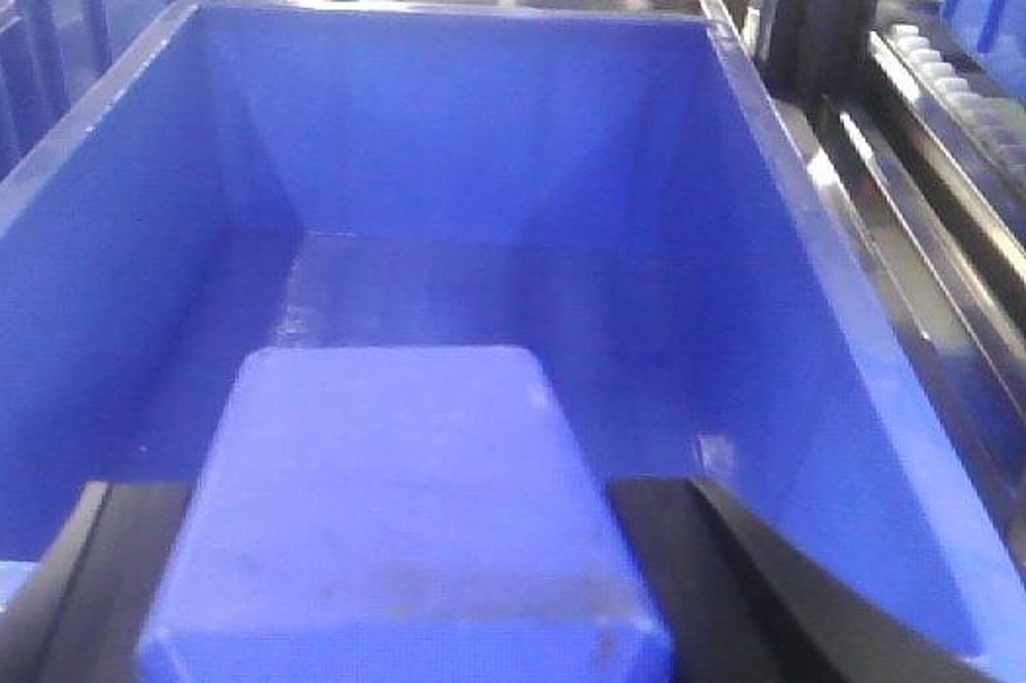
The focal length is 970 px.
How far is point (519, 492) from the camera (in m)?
0.086
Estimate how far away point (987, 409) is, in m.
0.589
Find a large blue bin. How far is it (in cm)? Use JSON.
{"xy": [580, 188], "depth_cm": 68.9}
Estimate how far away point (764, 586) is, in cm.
9.4
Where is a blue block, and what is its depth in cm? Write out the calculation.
Position in the image: (406, 597)
Edges: (169, 565), (633, 565)
Apparent span = 633 - 169 = 464 px
Physical span ≈ 3.7 cm
Distance from the camera = focal length · physical span / apparent span = 970 · 3.7 / 464 = 7.7 cm
